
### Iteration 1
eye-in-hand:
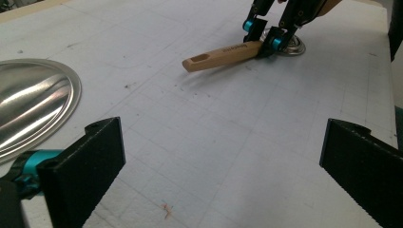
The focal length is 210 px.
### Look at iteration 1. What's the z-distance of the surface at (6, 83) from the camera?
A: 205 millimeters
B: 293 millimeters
A


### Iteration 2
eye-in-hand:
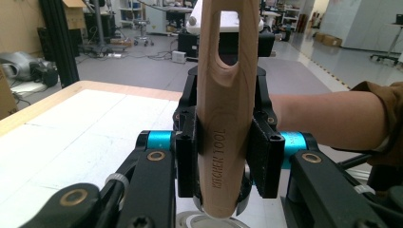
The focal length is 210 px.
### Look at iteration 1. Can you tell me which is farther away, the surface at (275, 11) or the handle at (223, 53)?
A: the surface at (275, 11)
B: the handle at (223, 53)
A


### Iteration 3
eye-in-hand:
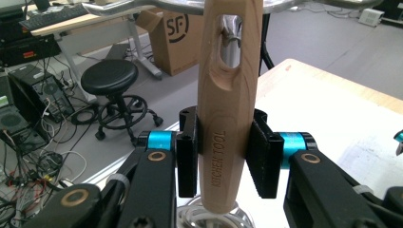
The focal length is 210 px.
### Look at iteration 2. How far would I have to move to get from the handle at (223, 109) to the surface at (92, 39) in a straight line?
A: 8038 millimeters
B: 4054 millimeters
B

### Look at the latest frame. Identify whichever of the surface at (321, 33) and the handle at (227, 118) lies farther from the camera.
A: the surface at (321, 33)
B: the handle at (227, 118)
A

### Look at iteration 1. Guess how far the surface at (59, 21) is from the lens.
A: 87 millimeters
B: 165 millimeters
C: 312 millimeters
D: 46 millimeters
C

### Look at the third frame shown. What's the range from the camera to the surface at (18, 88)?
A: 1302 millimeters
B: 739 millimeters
A

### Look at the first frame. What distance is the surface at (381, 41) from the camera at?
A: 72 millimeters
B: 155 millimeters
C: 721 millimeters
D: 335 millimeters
D

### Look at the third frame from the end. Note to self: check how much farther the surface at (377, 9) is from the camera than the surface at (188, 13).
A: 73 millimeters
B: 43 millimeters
A

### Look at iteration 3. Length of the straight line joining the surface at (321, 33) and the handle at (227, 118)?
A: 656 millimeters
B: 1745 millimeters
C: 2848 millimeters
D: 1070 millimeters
C

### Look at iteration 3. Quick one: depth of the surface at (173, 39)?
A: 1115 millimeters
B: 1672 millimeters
B

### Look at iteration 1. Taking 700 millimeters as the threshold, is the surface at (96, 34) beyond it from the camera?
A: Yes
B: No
B

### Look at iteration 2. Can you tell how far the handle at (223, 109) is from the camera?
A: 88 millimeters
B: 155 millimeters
A

